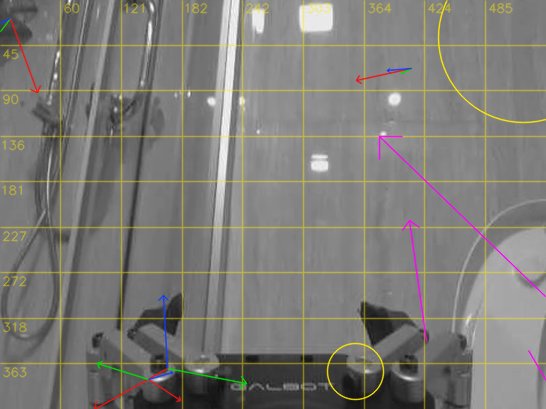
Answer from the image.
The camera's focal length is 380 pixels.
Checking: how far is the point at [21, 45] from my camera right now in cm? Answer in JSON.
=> {"result_cm": 109}
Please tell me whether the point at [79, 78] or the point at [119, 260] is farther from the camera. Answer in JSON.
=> {"result": "point at [79, 78]"}
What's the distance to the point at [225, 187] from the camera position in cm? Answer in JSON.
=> {"result_cm": 87}
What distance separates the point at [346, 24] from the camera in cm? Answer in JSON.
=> {"result_cm": 95}
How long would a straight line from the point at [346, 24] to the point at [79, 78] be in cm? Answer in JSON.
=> {"result_cm": 73}
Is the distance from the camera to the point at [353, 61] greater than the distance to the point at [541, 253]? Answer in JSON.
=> {"result": true}
